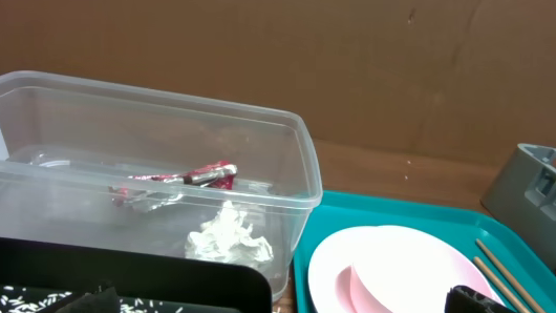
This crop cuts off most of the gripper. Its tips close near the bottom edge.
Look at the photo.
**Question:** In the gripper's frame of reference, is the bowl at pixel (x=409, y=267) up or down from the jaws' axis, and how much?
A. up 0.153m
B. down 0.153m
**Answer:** B

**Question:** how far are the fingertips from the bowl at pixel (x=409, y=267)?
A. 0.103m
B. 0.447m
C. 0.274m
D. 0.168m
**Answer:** C

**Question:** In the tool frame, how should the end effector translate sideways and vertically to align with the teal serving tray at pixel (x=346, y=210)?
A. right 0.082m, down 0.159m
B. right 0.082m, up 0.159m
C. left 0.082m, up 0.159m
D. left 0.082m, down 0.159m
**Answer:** A

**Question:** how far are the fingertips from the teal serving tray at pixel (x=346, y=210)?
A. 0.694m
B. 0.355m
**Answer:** B

